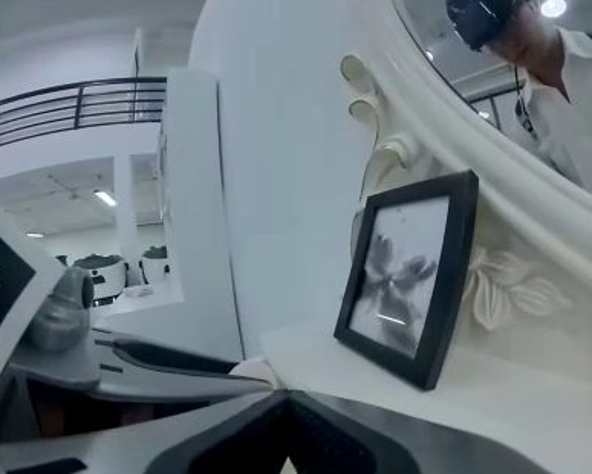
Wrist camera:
### The surface at (144, 103) or the surface at (367, 74): which one is nearer the camera?
The surface at (367, 74)

### The surface at (441, 153) or the surface at (135, 124): which one is nearer the camera?
The surface at (441, 153)

### The surface at (453, 104) or the surface at (383, 149): which one is nearer the camera?
The surface at (453, 104)

